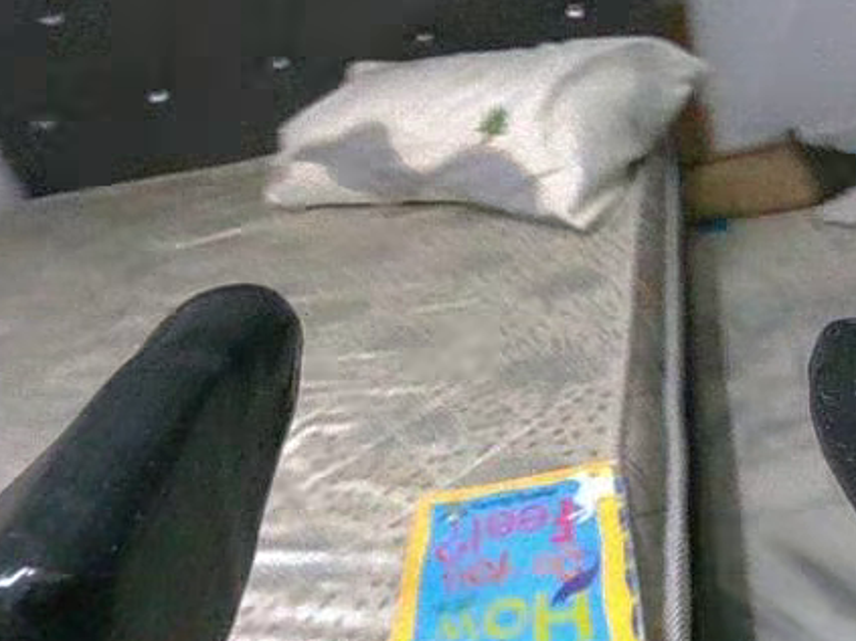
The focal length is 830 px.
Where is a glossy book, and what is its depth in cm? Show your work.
Location: (521, 581)
Endpoints: (400, 600), (636, 568)
Size in the image = sqrt((636 - 400)^2 + (600 - 568)^2) = 238 px
True size: about 15.8 cm
Distance from the camera = focal length * true size / size in the image = 830 * 15.8 / 238 = 55.1 cm
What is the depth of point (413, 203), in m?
1.182
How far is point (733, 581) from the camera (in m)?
0.978
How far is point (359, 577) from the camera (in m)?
0.586
